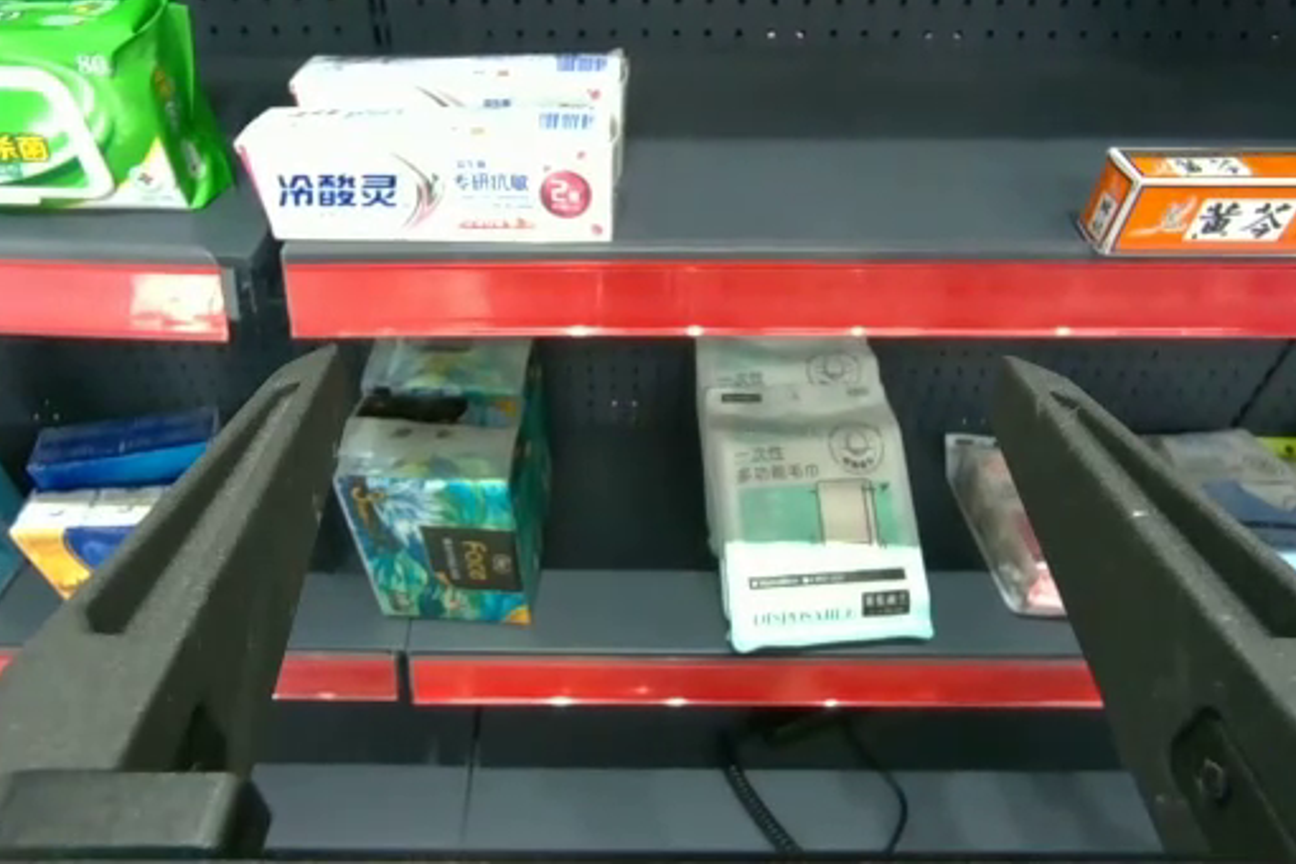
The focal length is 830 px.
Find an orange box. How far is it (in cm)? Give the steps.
Position in the image: (1185, 202)
Edges: (1251, 151), (1251, 252)
Size in pixels = 252 - 151 = 101 px
Real size ≈ 5.2 cm
Distance = focal length · real size / size in pixels = 830 · 5.2 / 101 = 42.7 cm
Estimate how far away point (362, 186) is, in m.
0.439
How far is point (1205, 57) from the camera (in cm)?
63.3
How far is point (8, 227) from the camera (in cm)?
46.1
